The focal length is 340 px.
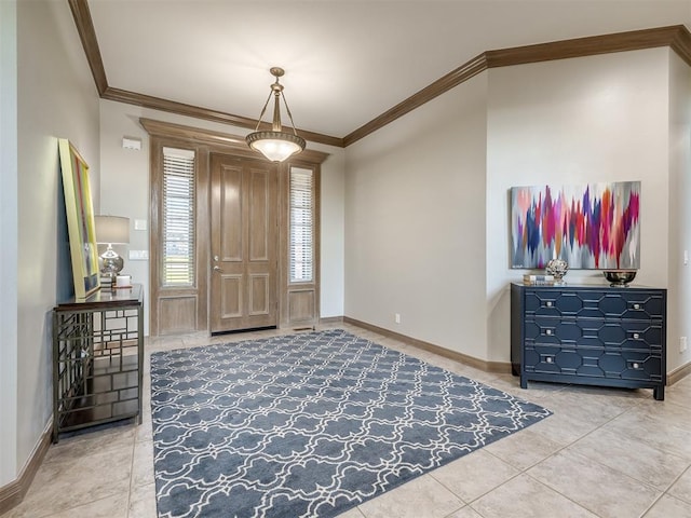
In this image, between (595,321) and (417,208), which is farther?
(417,208)

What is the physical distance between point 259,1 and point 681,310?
461 cm

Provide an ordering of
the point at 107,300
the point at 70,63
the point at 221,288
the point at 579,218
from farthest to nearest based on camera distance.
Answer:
the point at 221,288, the point at 579,218, the point at 70,63, the point at 107,300

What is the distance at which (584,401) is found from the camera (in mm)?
2654

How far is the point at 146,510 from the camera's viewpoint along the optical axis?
1.51 m

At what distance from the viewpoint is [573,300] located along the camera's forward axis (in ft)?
9.27

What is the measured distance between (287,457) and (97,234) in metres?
2.56

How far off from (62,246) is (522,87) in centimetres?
410

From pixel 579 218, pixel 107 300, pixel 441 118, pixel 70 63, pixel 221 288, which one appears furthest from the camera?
pixel 221 288

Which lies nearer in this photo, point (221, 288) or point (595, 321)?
point (595, 321)

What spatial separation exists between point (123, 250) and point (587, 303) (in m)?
4.92

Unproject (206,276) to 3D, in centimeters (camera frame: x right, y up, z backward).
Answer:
(-192, -25, -467)

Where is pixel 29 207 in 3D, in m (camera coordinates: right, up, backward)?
(-1.63, 0.27, -1.74)

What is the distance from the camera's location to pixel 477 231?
3.46 m

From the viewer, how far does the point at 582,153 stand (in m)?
3.12

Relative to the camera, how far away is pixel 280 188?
17.2 feet

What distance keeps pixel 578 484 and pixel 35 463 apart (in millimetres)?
2797

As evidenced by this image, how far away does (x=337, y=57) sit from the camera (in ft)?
11.1

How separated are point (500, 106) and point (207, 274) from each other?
13.4 feet

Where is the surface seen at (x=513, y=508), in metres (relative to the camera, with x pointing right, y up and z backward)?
(0.76, -1.14, -1.53)

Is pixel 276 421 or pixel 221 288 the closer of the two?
pixel 276 421

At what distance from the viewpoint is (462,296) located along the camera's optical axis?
3.64m

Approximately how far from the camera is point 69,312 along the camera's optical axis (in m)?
2.08
